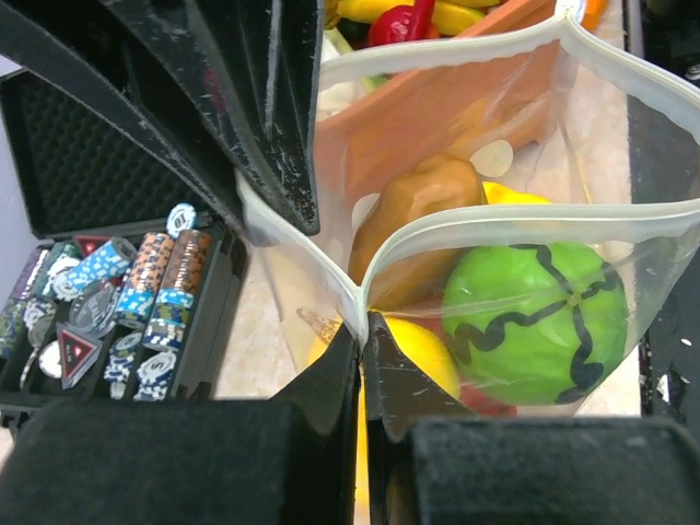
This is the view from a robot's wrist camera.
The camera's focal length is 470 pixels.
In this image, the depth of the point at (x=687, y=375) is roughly 30.2 centimeters.
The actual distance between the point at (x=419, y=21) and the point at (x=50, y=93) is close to 45.6 centimeters.
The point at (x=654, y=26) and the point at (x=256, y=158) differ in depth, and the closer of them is the point at (x=256, y=158).
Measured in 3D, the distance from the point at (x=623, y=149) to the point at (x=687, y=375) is 19.6 centimeters.
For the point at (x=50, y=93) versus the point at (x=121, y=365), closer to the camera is the point at (x=121, y=365).
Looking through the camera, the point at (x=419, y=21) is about 44.6 centimeters away.
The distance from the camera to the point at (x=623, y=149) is 39.5 centimeters.
